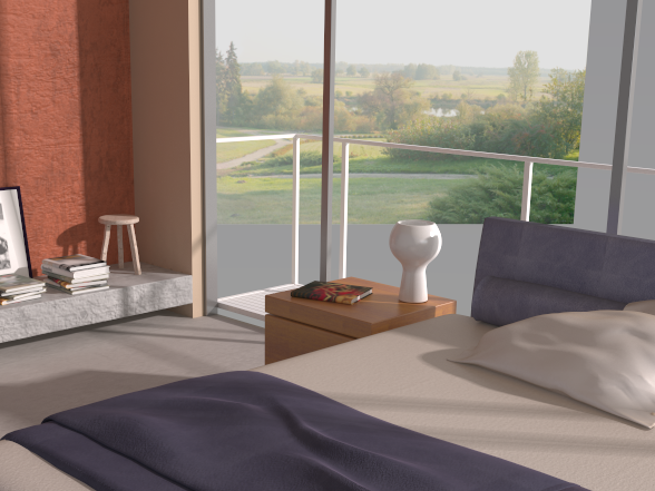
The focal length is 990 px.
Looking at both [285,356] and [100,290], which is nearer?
[285,356]

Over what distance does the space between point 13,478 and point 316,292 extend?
2.04m

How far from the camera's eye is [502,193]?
932 inches

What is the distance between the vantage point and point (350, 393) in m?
3.07

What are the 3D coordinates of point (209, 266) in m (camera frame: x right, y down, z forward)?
(-0.72, 0.13, 6.07)

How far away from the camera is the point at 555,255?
384cm

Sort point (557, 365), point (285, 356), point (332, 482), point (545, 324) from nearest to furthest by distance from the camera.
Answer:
point (332, 482), point (557, 365), point (545, 324), point (285, 356)

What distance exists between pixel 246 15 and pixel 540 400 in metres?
20.1

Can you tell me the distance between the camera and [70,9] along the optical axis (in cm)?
583

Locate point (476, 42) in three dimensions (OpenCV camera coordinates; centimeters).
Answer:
(341, -463, 2293)

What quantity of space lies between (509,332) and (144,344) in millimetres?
2714

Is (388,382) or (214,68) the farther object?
(214,68)

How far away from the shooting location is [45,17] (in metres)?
5.72

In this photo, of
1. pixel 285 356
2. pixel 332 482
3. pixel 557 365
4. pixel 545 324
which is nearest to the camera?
pixel 332 482

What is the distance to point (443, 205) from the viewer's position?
23.6m

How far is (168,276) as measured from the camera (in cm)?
596

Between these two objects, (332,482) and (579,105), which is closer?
(332,482)

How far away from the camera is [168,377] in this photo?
494 centimetres

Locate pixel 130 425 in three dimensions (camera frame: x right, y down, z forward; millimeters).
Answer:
(-529, 485, 2634)

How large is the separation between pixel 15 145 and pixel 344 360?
10.1ft

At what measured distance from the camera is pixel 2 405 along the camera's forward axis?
4.50m

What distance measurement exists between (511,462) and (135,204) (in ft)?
13.9

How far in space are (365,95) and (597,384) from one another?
20250 mm
